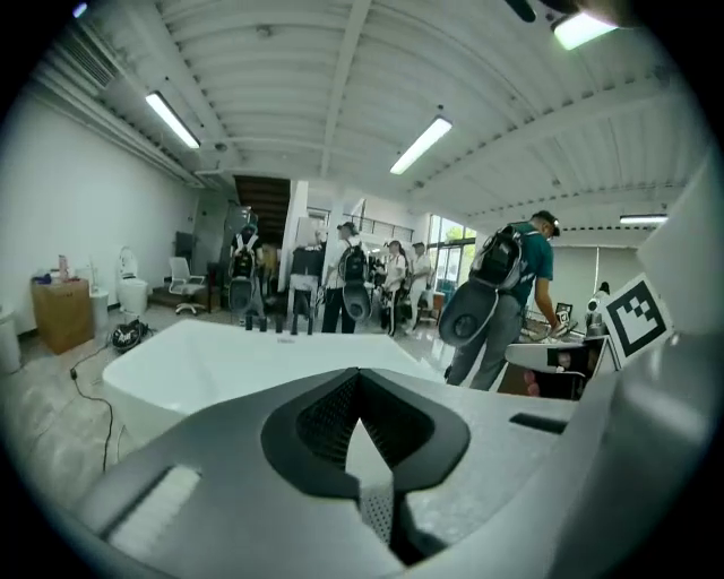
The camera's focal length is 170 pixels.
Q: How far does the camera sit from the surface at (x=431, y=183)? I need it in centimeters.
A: Close to 270.4 centimeters.
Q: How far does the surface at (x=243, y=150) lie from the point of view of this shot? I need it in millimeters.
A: Roughly 2218 millimeters.
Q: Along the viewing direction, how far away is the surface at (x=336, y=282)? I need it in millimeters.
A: That's 2006 millimeters.
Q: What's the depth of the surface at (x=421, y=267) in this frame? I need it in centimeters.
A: The depth is 307.7 centimeters.
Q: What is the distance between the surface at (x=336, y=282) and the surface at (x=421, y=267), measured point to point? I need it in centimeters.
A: approx 180.2 centimeters
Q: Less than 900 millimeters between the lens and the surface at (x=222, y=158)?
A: nope
